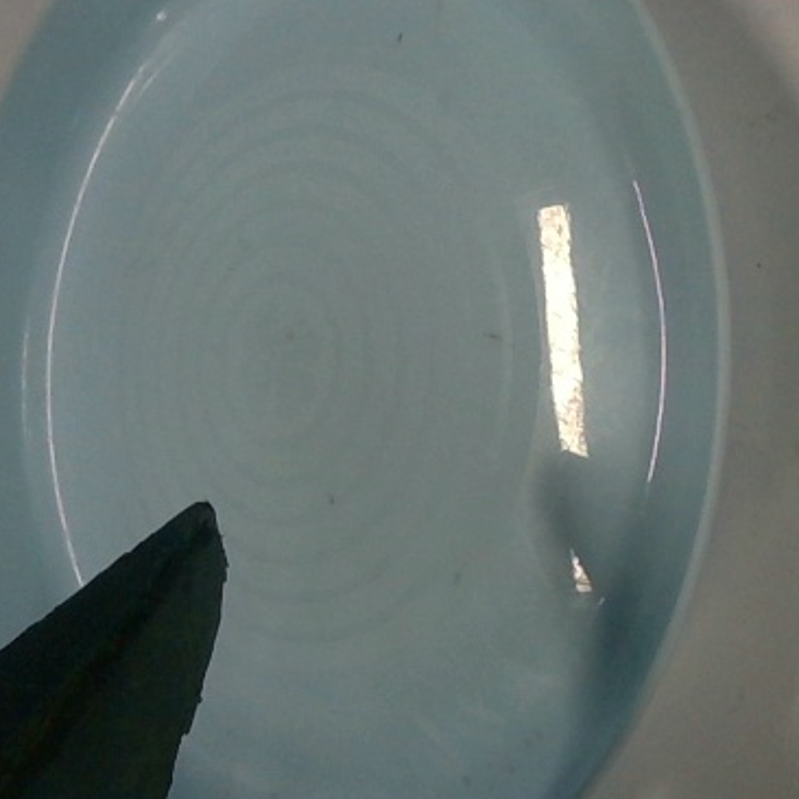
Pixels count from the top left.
- Does reaching the blue tray @ (337, 328) mean moving the hand left or right?
A. right
B. left
- B.
- Tell me the distance between the camera and the blue tray @ (337, 328).
A. 4 centimetres
B. 16 centimetres
C. 8 centimetres
- B.
